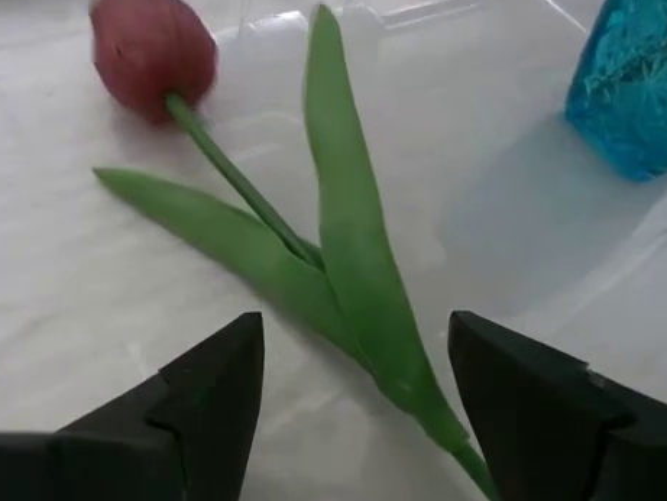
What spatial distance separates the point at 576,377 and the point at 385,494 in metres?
0.06

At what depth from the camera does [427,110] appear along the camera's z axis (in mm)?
184

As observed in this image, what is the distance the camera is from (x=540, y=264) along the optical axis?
6.07 inches

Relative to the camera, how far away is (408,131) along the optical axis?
175 millimetres

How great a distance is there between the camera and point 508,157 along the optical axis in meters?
0.18

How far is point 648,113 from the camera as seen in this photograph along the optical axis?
0.17 meters

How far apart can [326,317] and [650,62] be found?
0.448 feet

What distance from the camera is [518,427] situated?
0.08 meters

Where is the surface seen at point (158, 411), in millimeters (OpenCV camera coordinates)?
(-23, 21, 61)

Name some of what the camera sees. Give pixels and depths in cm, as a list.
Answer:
- maroon tulip [151, 54]: 12.7 cm

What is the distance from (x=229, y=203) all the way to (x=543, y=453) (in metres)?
0.10

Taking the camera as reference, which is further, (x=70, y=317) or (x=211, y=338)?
(x=70, y=317)

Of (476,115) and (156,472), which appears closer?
(156,472)

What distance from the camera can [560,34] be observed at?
0.24 m

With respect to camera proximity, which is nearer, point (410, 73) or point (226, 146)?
point (226, 146)

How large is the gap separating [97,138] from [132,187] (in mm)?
26

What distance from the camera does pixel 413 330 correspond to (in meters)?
0.11

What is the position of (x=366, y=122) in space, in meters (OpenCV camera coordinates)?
(0.012, -0.047, 0.172)
